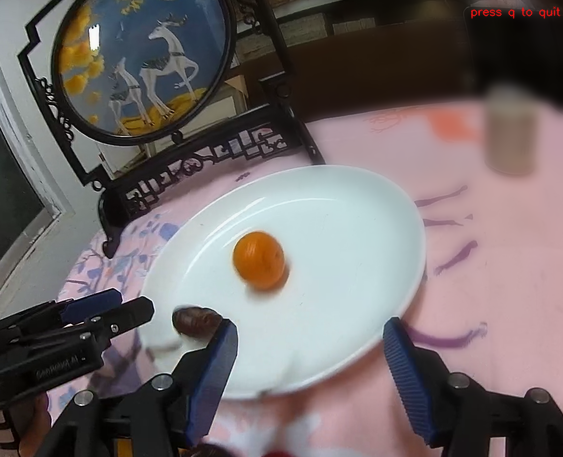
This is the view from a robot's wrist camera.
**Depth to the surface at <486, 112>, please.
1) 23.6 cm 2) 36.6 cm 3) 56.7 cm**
1) 23.6 cm

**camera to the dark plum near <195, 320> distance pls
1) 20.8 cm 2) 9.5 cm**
1) 20.8 cm

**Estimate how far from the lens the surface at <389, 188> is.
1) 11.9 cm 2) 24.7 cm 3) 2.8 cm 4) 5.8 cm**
2) 24.7 cm

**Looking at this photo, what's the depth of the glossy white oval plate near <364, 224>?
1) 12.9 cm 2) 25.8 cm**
2) 25.8 cm

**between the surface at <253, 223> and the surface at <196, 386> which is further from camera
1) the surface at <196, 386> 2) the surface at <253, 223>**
2) the surface at <253, 223>

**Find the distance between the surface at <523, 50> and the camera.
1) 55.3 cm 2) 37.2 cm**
1) 55.3 cm

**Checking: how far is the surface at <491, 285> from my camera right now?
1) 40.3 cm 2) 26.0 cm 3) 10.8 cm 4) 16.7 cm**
4) 16.7 cm

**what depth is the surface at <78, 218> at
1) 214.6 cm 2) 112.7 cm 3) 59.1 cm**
2) 112.7 cm

